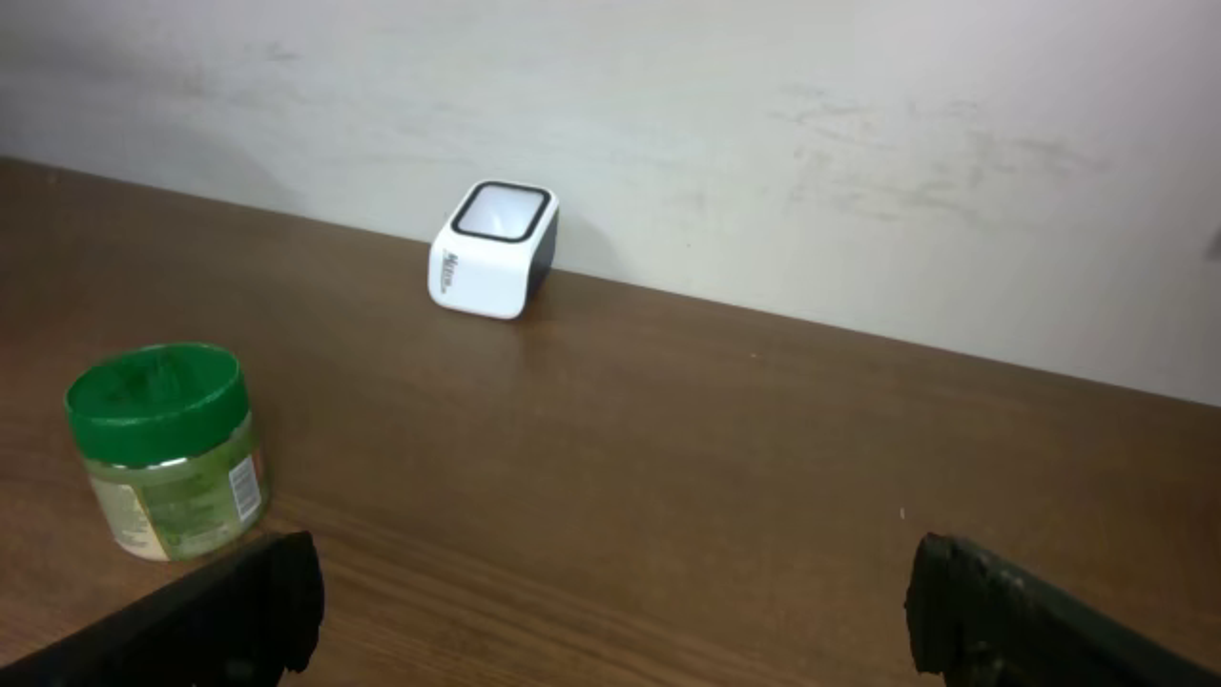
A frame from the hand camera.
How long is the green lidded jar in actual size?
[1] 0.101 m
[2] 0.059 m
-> 1
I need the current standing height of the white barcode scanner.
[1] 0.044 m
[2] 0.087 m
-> 2
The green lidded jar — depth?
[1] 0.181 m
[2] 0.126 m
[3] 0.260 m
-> 3
